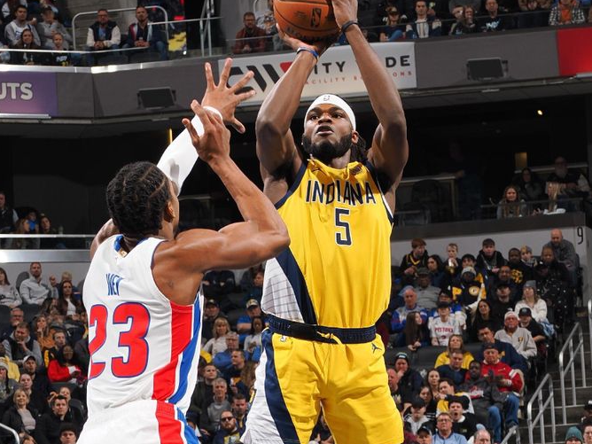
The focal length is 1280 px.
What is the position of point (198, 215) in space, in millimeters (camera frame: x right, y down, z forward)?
(-1778, -114, 23407)

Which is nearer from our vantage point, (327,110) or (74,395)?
(327,110)

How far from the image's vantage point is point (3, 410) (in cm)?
1536

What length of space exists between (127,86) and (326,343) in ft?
56.5

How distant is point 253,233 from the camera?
451 centimetres

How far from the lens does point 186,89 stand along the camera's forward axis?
22.2 meters

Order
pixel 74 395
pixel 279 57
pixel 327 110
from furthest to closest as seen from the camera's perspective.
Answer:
pixel 279 57
pixel 74 395
pixel 327 110

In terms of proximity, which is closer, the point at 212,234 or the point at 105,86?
the point at 212,234

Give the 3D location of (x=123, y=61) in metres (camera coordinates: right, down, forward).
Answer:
(-3.04, -2.83, 22.54)

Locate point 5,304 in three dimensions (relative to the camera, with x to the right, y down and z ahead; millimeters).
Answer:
(-4401, 1250, 19414)

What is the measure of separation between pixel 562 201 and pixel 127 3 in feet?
32.4

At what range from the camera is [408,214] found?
21797 millimetres

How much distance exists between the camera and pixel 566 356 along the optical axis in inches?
700

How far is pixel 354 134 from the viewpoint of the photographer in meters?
6.27

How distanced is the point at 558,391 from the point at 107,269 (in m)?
13.4

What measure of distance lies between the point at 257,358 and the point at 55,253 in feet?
22.0

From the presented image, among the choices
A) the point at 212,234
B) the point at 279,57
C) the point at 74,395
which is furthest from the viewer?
the point at 279,57

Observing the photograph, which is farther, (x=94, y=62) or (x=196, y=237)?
(x=94, y=62)

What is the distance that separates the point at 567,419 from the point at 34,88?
36.3 feet

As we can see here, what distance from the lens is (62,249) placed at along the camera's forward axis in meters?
21.8

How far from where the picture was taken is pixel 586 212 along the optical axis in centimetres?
2102

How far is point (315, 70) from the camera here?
70.3 ft

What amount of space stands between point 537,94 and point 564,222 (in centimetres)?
274
